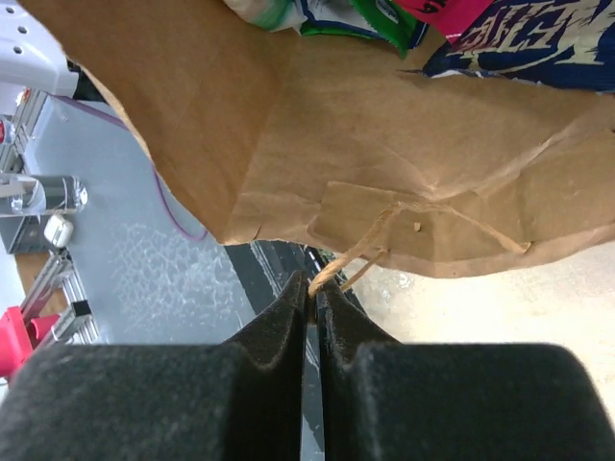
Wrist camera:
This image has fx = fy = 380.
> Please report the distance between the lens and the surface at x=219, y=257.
approx. 47.6 cm
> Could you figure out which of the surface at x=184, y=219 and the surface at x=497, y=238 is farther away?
the surface at x=184, y=219
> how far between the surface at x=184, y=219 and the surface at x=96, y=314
approx. 33.5 cm
